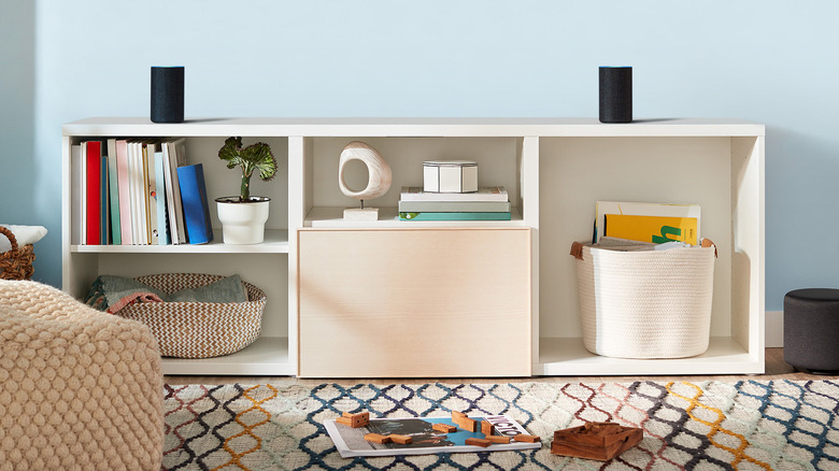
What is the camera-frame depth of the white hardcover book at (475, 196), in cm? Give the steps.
Edge pixels: (400, 194), (507, 194)
Physical span across the line of sight ~ 27.0 cm
Apparent span = 507 - 400 = 107 px
Focal length ~ 930 px
Depth = focal length * physical span / apparent span = 930 * 27.0 / 107 = 234.7 cm
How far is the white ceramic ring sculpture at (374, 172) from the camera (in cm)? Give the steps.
Edge pixels: (363, 142), (363, 200)
Physical span across the line of sight ~ 14.6 cm
Apparent span = 200 - 142 = 58 px
Depth = focal length * physical span / apparent span = 930 * 14.6 / 58 = 234.1 cm
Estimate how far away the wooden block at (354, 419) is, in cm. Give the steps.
Edge pixels: (336, 421), (369, 419)
Physical span across the line of sight ~ 7.1 cm
Apparent span = sqrt((369 - 336)**2 + (421 - 419)**2) = 33 px
Depth = focal length * physical span / apparent span = 930 * 7.1 / 33 = 200.1 cm
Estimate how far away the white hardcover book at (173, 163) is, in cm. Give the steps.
Edge pixels: (175, 139), (179, 243)
Physical span across the line of sight ~ 26.6 cm
Apparent span = sqrt((179 - 175)**2 + (243 - 139)**2) = 104 px
Depth = focal length * physical span / apparent span = 930 * 26.6 / 104 = 237.9 cm
